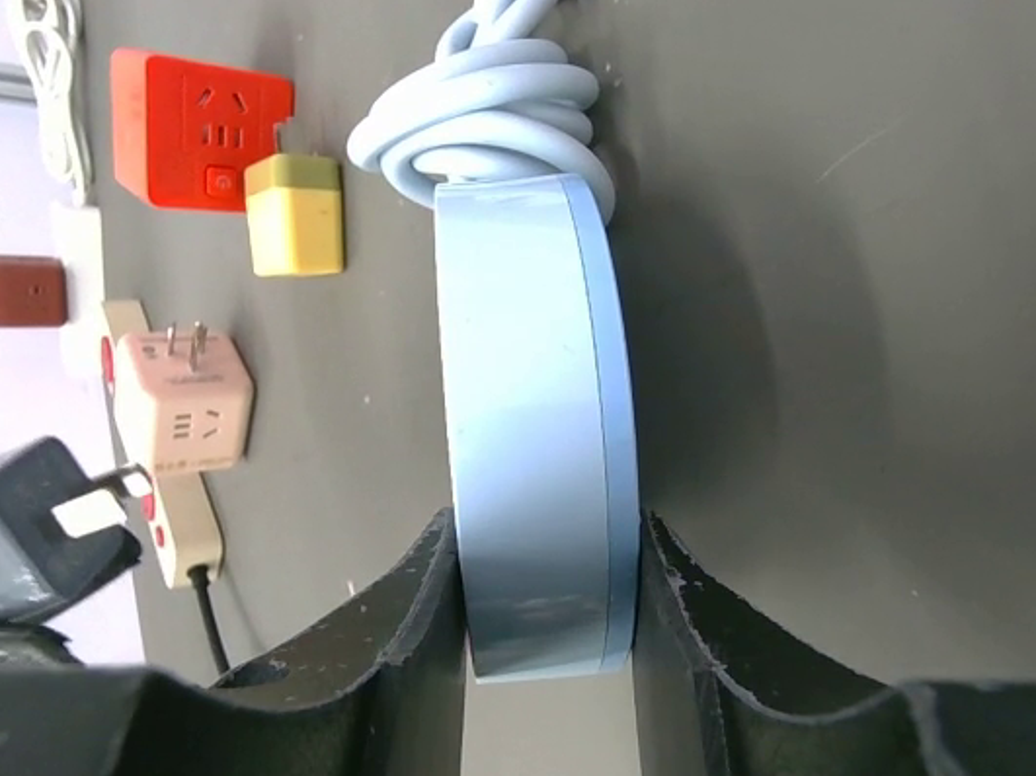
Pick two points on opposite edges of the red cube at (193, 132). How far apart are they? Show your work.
Real span ≈ 6.0 cm
Edge pixels: (181, 208), (206, 62)
Span in pixels = √((206 − 181)² + (208 − 62)²) = 148 px
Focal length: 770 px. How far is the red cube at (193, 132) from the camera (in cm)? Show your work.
Depth = focal length × real span ÷ span in pixels = 770 × 6.0 ÷ 148 = 31.2 cm
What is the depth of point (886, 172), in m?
0.13
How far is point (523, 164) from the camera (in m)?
0.17
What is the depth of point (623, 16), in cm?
17.9
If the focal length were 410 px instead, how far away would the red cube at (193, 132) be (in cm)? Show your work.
Depth = focal length × real span ÷ span in pixels = 410 × 6.0 ÷ 148 = 16.6 cm
